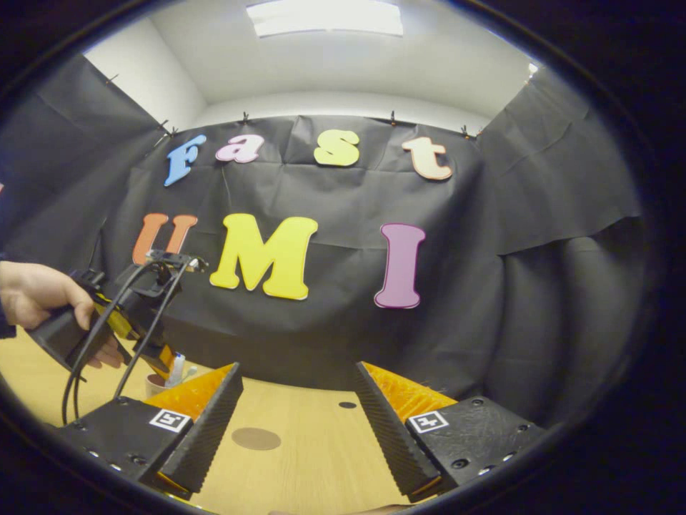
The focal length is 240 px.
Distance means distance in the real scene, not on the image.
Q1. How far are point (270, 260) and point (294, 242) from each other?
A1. My estimate is 110 millimetres.

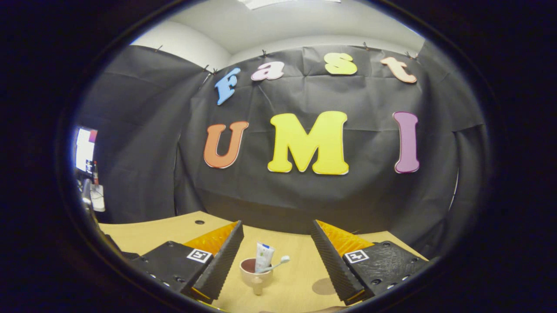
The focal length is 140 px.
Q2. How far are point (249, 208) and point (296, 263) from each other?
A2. My estimate is 400 millimetres.

